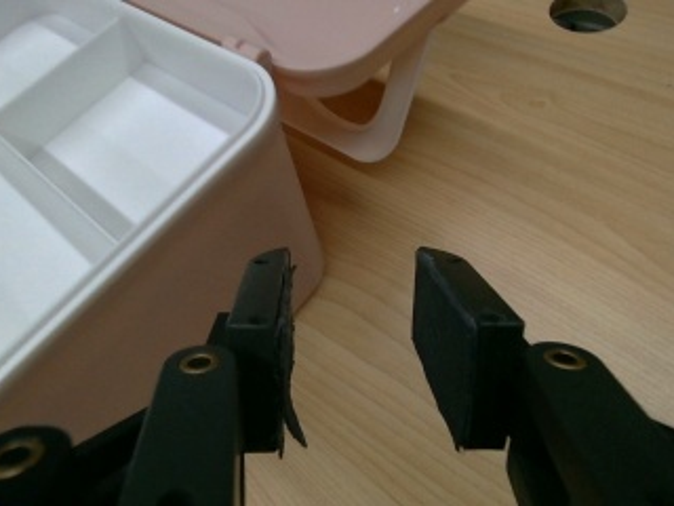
What's the 3D distance the spot at pixel (662, 308) to the spot at pixel (439, 289)?
=> 201 mm
What is the depth value of the spot at pixel (306, 393)?
=> 234 mm
Tell me how far into the scene the spot at pixel (167, 325) sits, measured from the camera.
=> 165 mm
The spot at pixel (527, 285) is how far from the spot at pixel (24, 386)?
=> 225 mm
I want to know how far the spot at pixel (439, 289) is from the camera.
=> 86 mm
